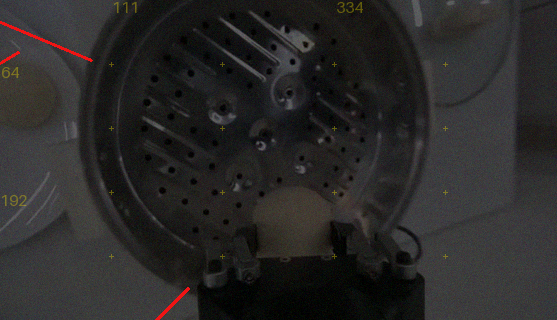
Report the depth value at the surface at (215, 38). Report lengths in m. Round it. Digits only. 0.27
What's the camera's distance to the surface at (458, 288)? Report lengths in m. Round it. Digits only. 0.44
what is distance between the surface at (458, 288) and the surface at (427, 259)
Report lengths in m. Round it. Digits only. 0.08
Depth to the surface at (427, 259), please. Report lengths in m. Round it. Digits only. 0.51
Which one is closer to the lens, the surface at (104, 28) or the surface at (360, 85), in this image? surface at (104, 28)
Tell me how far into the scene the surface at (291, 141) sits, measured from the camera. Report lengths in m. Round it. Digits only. 0.32
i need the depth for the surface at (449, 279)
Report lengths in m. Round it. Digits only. 0.46
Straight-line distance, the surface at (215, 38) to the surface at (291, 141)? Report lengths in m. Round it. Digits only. 0.13
